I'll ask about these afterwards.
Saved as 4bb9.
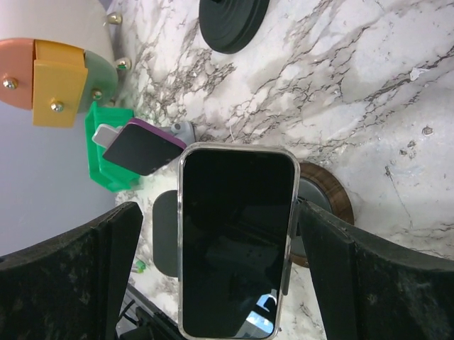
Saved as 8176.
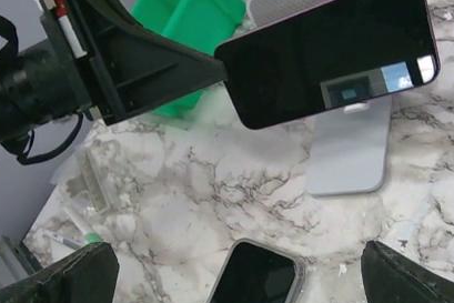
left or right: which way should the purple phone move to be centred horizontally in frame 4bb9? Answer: Right
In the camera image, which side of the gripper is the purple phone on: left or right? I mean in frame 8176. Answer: Right
